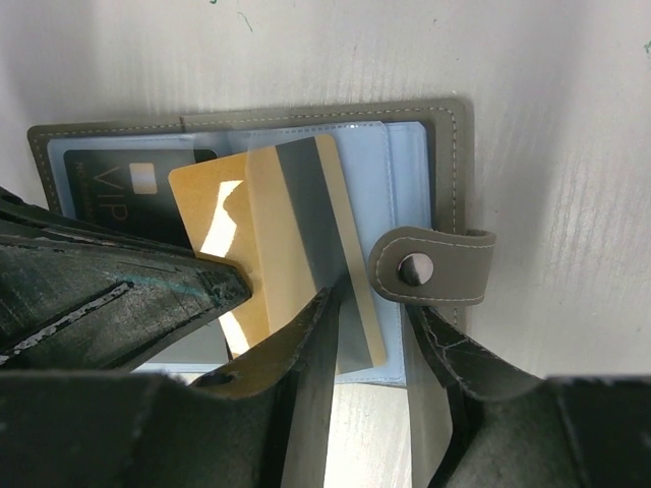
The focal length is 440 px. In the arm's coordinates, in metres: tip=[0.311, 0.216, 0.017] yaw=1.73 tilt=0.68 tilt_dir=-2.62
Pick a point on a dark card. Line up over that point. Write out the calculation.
Dark card: pixel (116, 177)
Going straight down, the gripper lands at: (369, 293)
Error right in the image ≈ -0.087 m
Error up in the image ≈ 0.039 m
Image right, in the arm's axes = (cos(yaw), sin(yaw)) = (cos(1.73), sin(1.73)) = (-0.159, 0.987)
Image up, in the arm's axes = (-sin(yaw), cos(yaw)) = (-0.987, -0.159)
Move = error right · image right + error up · image up = -0.087 · (-0.159, 0.987) + 0.039 · (-0.987, -0.159) = (-0.025, -0.092) m
Target = tip + move = (0.311, 0.216) + (-0.025, -0.092) = (0.286, 0.124) m
Length of the move = √((-0.025)² + (-0.092)²) = 0.095 m
Lined up to begin with (within 0.02 m)? 0.095 ≥ 0.02, so no
